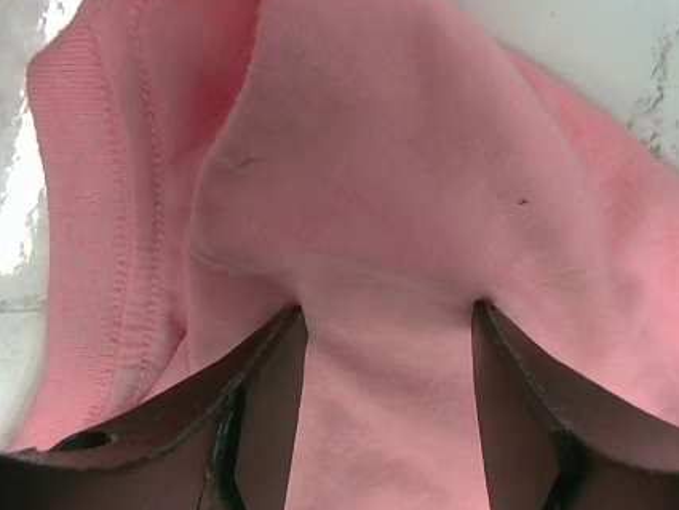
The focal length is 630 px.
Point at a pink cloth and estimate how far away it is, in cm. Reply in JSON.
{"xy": [277, 125], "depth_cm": 12.1}
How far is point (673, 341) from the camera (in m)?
0.174
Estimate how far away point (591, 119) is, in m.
0.143
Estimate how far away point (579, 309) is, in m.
0.156
